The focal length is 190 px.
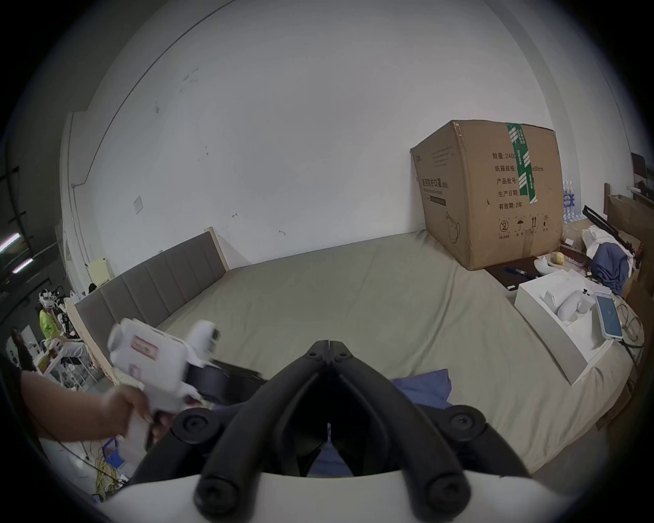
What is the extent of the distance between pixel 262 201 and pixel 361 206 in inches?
25.73

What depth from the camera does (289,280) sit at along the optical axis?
0.90 m

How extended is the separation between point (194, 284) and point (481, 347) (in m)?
1.46

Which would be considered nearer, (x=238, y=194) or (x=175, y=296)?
(x=175, y=296)

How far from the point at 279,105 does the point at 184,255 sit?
3.803 ft

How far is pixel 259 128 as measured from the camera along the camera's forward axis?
1.03m

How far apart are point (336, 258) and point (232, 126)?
46.51 inches

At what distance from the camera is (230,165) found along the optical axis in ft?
3.81

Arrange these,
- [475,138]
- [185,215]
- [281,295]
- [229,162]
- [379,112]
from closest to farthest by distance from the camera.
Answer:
[475,138] → [281,295] → [379,112] → [229,162] → [185,215]

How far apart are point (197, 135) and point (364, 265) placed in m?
1.59

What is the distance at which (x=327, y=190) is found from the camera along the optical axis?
112.9cm

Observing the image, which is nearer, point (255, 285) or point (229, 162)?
point (255, 285)

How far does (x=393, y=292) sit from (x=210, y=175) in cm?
146.9

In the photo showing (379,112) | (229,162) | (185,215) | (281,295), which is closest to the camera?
(281,295)

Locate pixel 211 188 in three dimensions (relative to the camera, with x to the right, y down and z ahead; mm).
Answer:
(-879, -564, 1247)

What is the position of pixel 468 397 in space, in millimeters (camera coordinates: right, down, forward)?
(236, 226, 212)

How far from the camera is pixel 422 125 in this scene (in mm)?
864

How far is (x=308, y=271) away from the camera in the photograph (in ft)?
3.09

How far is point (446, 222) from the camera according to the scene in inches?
27.97

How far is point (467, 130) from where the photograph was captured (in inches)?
15.19

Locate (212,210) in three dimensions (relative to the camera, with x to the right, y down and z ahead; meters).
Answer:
(-0.900, -0.403, 1.319)

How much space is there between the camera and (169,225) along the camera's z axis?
1.45 metres

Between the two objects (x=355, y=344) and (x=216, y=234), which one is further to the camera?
(x=216, y=234)
